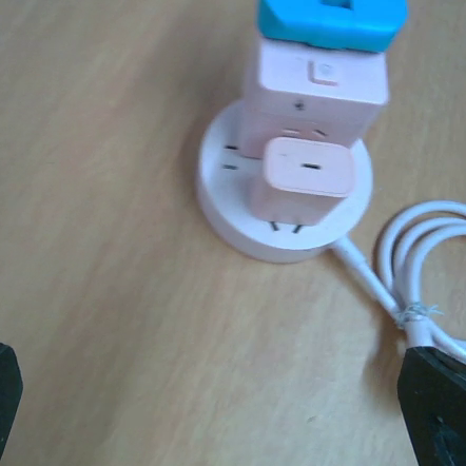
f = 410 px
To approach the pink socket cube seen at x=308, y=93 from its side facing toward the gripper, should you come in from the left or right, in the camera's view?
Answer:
left
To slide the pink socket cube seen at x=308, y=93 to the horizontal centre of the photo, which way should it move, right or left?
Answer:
left
